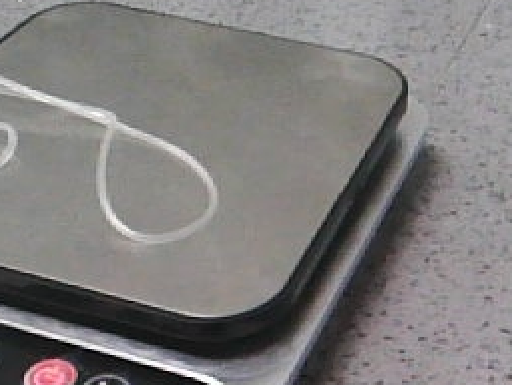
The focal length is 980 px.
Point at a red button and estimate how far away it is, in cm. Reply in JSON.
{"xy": [48, 378], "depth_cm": 23.8}
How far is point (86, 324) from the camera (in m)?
0.25
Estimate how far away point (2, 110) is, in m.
0.30
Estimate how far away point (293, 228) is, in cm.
26.5
